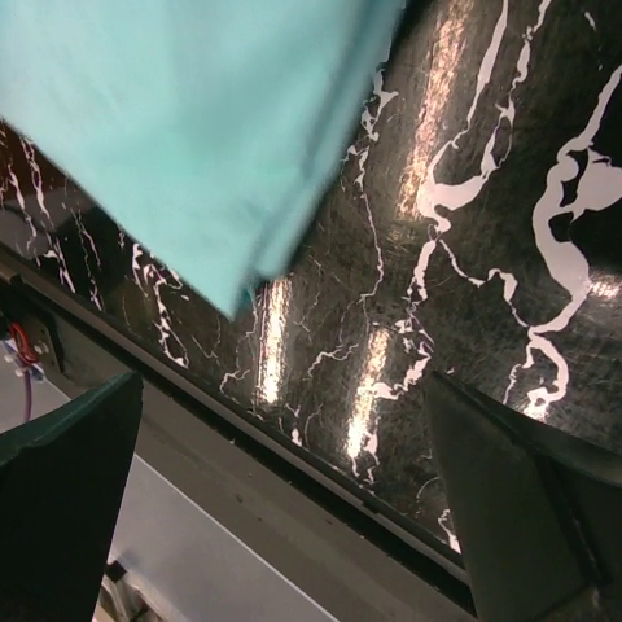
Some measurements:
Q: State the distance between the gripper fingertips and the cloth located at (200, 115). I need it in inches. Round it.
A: approx 5 inches
